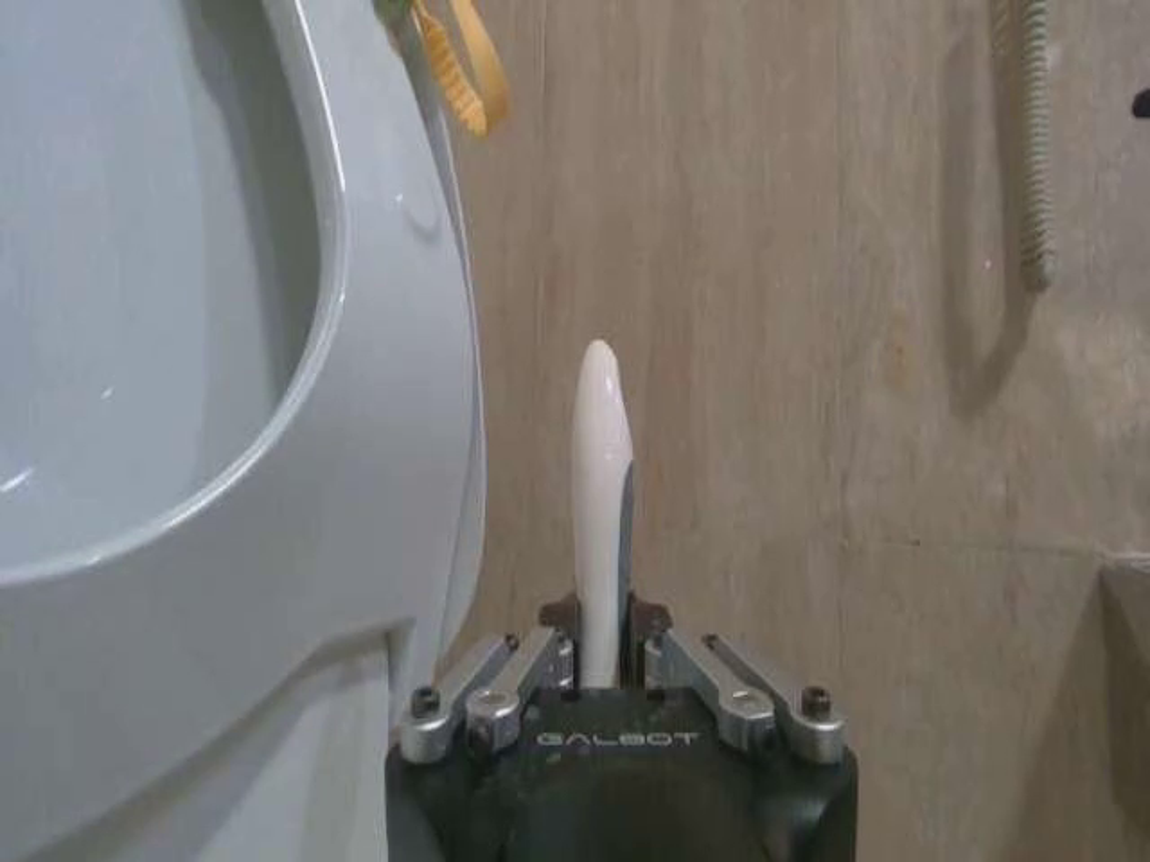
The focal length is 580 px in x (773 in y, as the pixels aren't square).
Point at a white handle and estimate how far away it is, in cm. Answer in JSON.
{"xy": [602, 512], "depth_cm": 19.4}
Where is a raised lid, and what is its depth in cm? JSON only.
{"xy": [216, 360], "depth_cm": 24.9}
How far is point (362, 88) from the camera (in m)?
0.274
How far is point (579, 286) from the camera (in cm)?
63.1
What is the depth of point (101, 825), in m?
0.183
